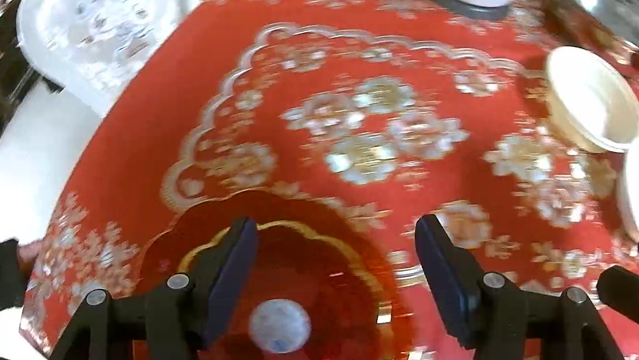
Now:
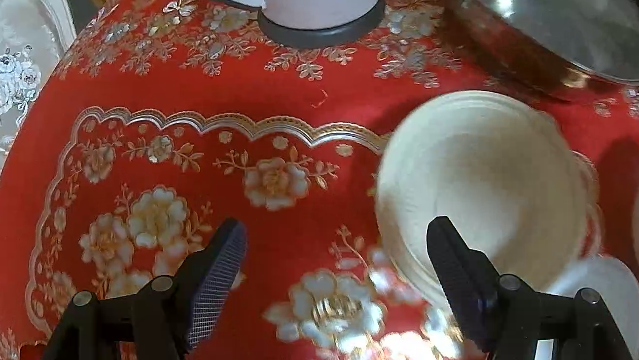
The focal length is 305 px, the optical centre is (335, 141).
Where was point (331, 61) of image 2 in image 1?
[488, 27]
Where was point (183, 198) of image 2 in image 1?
[409, 84]
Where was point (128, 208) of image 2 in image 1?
[353, 88]
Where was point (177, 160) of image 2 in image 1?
[396, 62]
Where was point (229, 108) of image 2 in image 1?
[429, 39]
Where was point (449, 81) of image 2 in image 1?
hidden
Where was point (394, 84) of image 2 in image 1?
[528, 46]
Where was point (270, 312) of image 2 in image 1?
[487, 156]
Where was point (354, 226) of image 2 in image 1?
[525, 111]
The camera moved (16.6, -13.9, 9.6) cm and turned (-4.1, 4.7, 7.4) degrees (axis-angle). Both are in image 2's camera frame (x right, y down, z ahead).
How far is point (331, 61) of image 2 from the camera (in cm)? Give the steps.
Same point in image 1: (488, 27)
Lens distortion: too large to triangulate
Estimated depth ~ 27.9 cm
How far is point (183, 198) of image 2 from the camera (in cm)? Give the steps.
Same point in image 1: (409, 84)
Lens distortion: too large to triangulate
Estimated depth ~ 22.3 cm
